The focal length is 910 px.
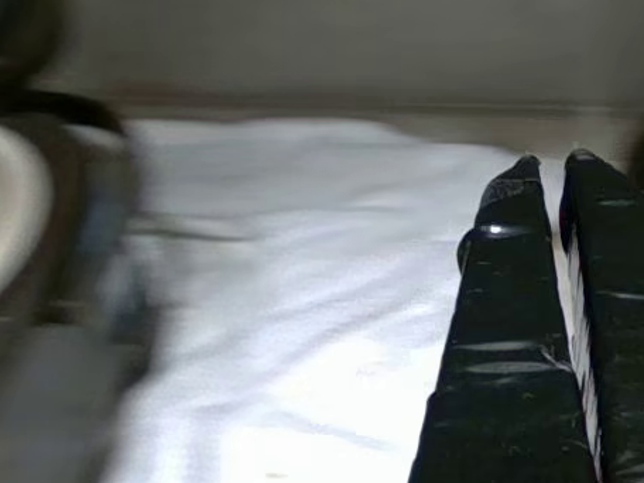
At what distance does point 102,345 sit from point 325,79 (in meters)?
0.332

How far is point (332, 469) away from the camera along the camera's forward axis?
0.548 m

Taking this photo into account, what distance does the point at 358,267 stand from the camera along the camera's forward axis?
2.134 feet

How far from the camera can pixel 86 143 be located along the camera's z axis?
1.836 ft

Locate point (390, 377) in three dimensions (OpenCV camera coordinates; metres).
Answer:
(0.046, 0.089, 0.595)

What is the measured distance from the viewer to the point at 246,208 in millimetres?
713

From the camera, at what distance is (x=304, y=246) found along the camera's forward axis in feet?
2.205

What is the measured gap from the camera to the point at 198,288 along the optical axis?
66.6 cm

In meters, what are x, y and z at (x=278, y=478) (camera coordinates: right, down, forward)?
(-0.023, 0.139, 0.550)

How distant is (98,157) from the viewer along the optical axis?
0.553 metres

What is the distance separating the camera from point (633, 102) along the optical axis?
2.376ft

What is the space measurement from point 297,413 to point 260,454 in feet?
0.115

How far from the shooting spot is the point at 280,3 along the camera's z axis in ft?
2.426

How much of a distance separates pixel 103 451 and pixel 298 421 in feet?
0.377

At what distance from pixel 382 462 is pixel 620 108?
0.373 meters

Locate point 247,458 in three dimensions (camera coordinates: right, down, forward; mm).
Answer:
(-42, 130, 563)

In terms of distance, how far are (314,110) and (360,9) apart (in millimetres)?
103

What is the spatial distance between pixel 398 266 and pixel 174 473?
0.203m
